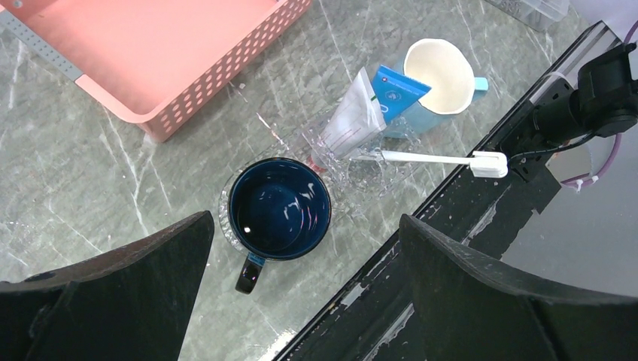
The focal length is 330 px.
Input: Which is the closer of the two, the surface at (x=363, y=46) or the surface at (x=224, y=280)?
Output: the surface at (x=224, y=280)
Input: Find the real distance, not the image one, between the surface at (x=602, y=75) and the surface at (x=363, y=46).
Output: ~28.5 cm
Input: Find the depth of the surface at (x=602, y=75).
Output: ~37.4 cm
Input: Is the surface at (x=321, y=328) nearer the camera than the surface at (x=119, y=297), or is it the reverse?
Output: the surface at (x=119, y=297)
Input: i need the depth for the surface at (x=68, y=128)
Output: ~33.1 cm
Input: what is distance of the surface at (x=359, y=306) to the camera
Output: ~36.6 cm
